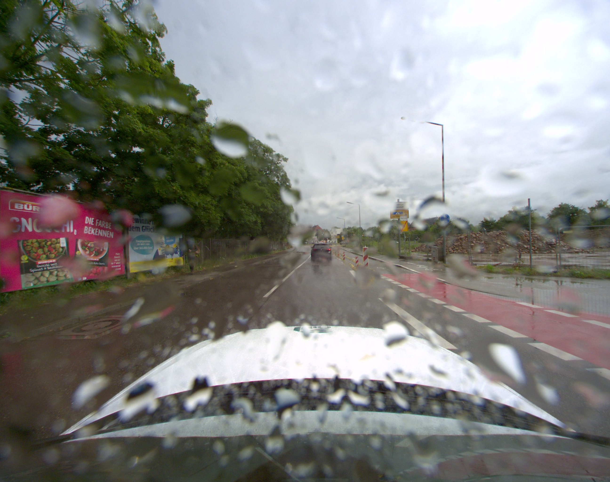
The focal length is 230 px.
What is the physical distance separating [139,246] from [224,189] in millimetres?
5113

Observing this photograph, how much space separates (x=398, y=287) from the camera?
784cm

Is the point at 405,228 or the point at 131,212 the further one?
the point at 405,228

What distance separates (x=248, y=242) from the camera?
82.6 feet

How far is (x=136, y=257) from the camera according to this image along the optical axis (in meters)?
9.96

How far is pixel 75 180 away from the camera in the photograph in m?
10.2

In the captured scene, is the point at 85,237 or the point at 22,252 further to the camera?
the point at 85,237

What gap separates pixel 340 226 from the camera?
231 feet

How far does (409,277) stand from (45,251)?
12.5 meters

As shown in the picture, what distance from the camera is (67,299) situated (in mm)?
6504

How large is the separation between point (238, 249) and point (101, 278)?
1391 centimetres

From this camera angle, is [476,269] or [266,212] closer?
[476,269]

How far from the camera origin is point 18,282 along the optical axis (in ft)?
19.7

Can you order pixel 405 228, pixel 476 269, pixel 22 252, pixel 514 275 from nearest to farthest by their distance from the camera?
1. pixel 22 252
2. pixel 514 275
3. pixel 476 269
4. pixel 405 228

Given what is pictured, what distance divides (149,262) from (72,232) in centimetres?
349

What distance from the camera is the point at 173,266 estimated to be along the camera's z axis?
40.1ft

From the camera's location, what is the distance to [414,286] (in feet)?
26.1

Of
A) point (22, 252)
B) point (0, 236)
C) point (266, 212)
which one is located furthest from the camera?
point (266, 212)

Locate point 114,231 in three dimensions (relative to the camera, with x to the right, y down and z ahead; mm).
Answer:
(-7678, -307, 8981)

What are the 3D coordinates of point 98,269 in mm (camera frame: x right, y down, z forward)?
(-7586, 1055, 8196)

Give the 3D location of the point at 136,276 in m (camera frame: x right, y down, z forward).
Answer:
(-7.48, 1.56, 9.87)

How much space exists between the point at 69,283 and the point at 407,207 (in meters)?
21.1

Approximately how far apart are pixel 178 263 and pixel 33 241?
6447 mm
